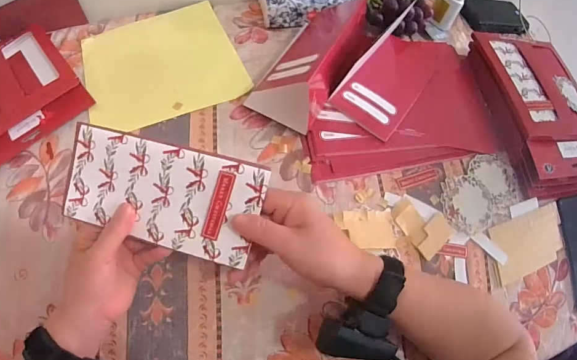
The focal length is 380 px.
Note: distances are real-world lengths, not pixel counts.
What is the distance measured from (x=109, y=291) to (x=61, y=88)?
30.5 cm

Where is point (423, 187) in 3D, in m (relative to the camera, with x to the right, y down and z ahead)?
(0.163, 0.010, 0.431)

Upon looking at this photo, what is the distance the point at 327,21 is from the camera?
512 millimetres

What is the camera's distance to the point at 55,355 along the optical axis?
251 mm

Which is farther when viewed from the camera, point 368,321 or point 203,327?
point 203,327

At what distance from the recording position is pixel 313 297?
369mm

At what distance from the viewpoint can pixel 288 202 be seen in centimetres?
31.5

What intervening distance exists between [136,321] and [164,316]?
0.098ft

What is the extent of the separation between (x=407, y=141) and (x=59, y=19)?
538 mm

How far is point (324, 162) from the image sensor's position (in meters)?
0.428

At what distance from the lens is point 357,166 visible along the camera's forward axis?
1.417ft

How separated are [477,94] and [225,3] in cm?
41.4

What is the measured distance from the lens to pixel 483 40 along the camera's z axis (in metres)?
0.488

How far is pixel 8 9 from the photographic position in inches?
17.18

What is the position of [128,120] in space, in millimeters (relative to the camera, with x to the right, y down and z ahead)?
(-195, -74, 432)

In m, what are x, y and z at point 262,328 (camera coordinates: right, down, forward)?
(-0.019, 0.143, 0.349)

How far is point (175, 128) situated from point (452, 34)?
482 millimetres

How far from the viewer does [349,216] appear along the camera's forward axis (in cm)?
39.3

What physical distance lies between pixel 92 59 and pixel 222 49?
0.636ft
